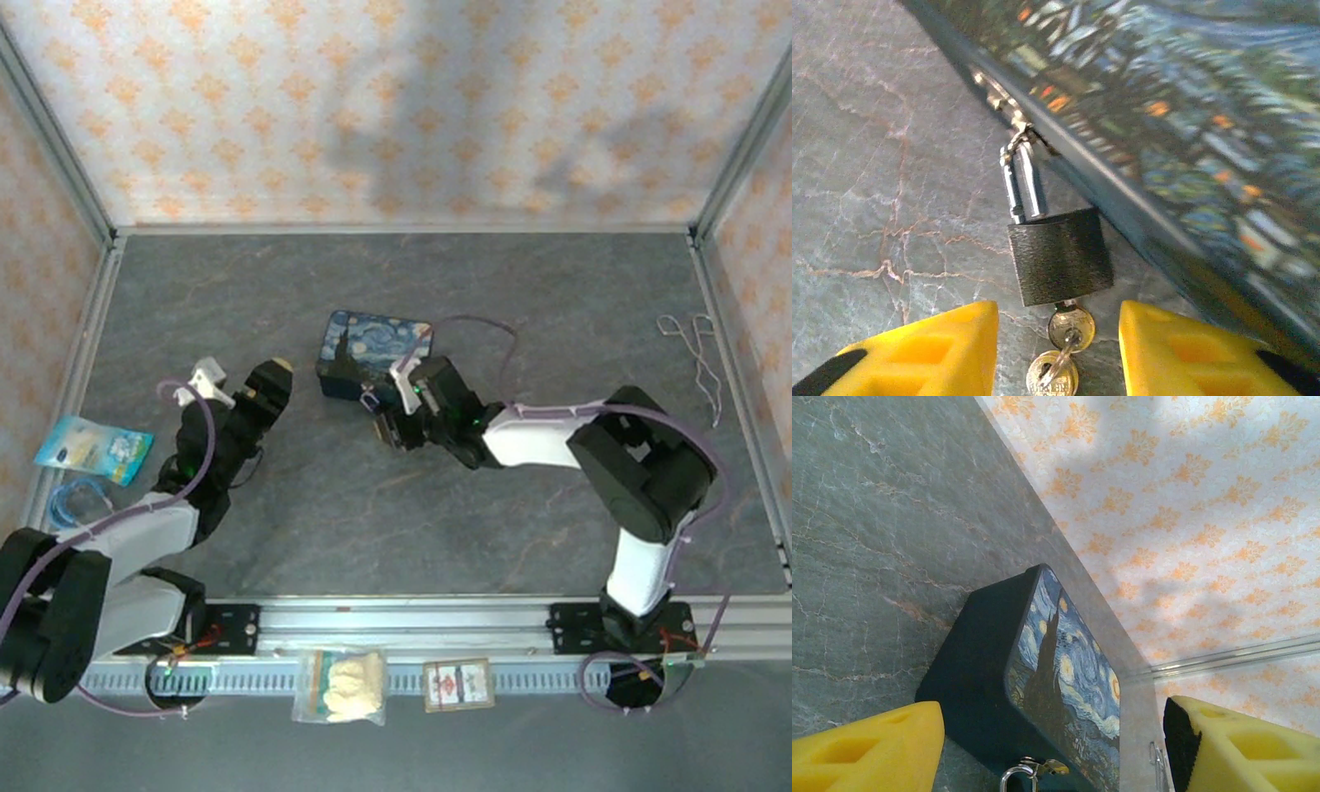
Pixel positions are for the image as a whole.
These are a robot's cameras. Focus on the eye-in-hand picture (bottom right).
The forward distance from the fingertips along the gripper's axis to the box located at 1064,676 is 11.9 cm.
